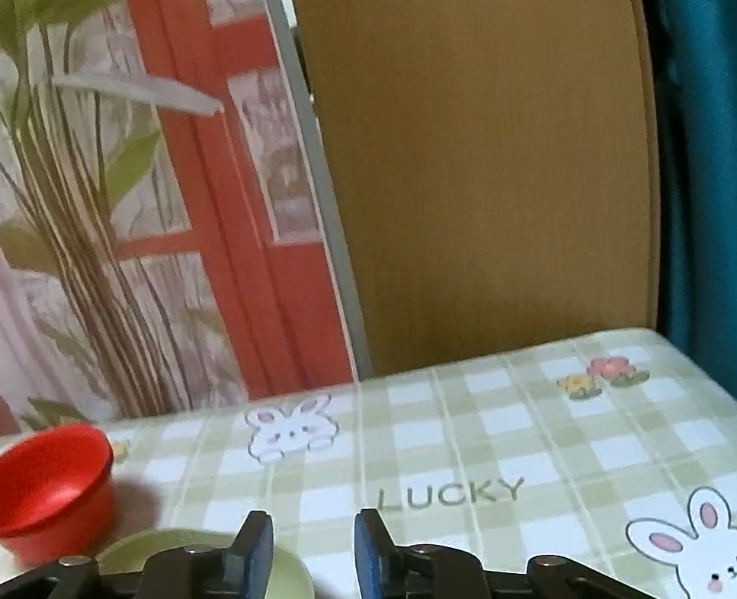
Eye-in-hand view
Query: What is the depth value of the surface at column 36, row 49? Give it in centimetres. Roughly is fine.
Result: 39 cm
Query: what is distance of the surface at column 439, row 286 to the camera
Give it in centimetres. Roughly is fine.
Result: 53 cm
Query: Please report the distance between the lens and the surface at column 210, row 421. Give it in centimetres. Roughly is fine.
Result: 48 cm
